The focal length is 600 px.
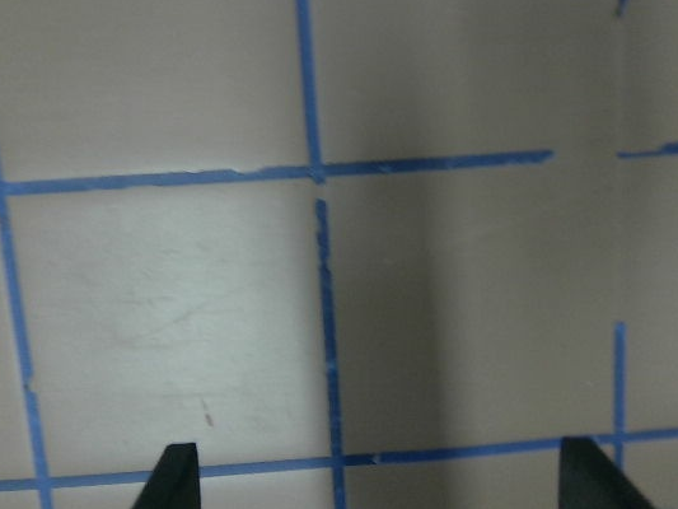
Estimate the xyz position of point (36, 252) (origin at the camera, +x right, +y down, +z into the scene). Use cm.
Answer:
(-23.1, -0.2, 45.2)

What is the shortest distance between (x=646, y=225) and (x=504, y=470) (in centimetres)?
23.5

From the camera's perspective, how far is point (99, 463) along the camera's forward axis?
0.49 metres

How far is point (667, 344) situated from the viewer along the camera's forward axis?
0.50 m

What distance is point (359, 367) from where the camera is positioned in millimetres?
487

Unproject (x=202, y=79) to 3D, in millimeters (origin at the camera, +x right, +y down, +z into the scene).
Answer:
(-100, -129, 434)

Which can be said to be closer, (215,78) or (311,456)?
(215,78)

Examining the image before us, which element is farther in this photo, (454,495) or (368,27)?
(454,495)

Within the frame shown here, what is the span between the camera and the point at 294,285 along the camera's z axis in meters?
0.47

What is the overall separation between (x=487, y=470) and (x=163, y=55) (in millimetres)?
424

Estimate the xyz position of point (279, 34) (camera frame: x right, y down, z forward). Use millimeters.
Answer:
(-44, -161, 431)

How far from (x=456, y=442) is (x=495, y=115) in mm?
270

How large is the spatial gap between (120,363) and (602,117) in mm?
424

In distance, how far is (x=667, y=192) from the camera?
475 mm

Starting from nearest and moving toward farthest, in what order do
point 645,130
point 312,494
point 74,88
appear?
1. point 74,88
2. point 645,130
3. point 312,494

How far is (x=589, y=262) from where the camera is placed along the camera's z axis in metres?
0.48

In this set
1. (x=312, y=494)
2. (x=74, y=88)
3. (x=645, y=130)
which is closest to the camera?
(x=74, y=88)

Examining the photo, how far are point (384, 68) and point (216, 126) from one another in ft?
0.44

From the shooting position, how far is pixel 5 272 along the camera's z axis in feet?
1.49

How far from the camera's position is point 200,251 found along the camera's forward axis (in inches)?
18.10

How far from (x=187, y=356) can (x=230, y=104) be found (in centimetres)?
20.0

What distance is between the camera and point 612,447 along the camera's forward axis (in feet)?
1.69
